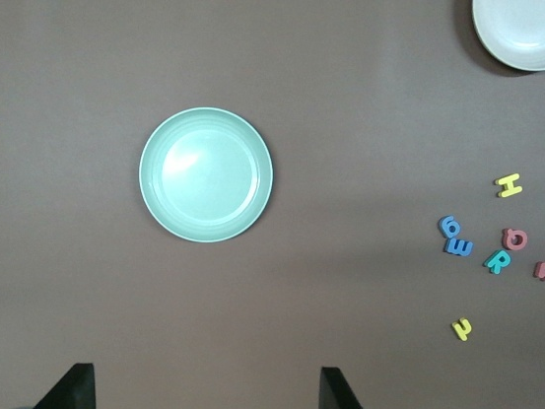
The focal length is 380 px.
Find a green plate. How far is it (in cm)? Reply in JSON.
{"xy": [206, 171], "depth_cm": 58.7}
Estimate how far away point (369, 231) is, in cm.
60.6
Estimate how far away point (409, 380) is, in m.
0.65
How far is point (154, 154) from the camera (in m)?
0.57
